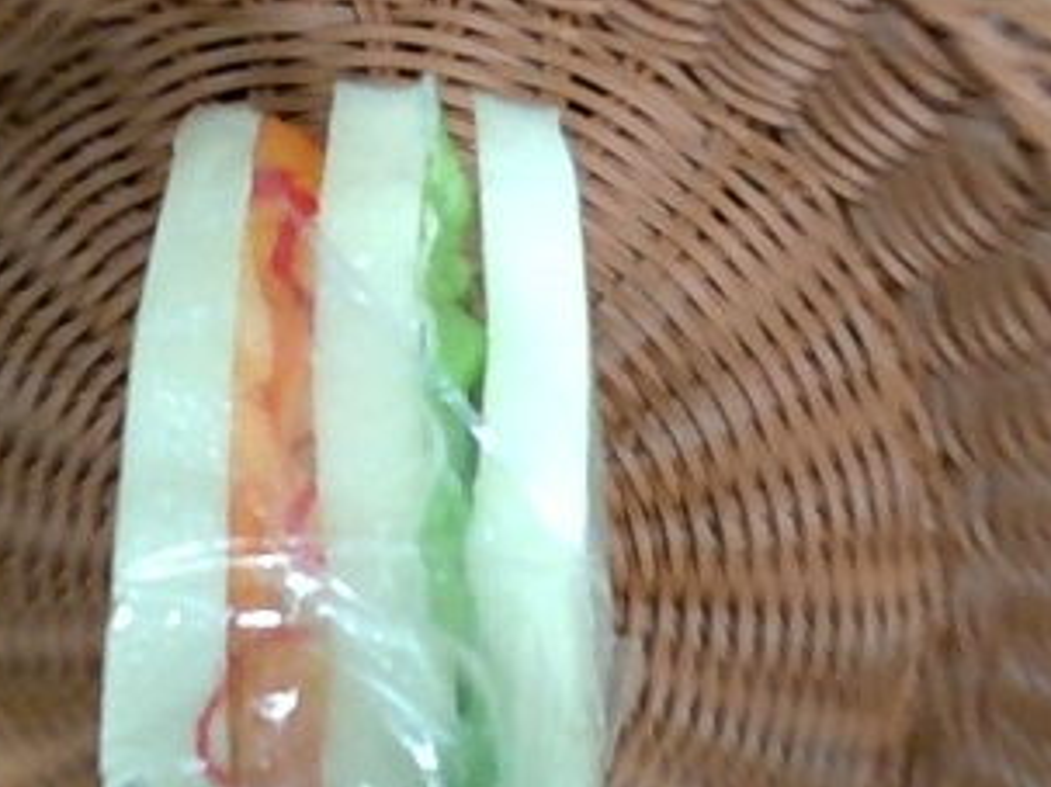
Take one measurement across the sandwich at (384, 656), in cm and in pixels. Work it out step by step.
True size ~ 4.2 cm
Endpoints: (105, 656), (601, 656)
Size in the image = 601 - 105 = 496 px
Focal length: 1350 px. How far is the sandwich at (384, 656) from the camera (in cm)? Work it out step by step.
Depth = focal length * true size / size in the image = 1350 * 4.2 / 496 = 11.4 cm
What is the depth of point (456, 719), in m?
0.113
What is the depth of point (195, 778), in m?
0.109
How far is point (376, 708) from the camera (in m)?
0.112
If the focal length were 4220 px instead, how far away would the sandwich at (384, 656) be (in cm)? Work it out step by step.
Depth = focal length * true size / size in the image = 4220 * 4.2 / 496 = 35.7 cm
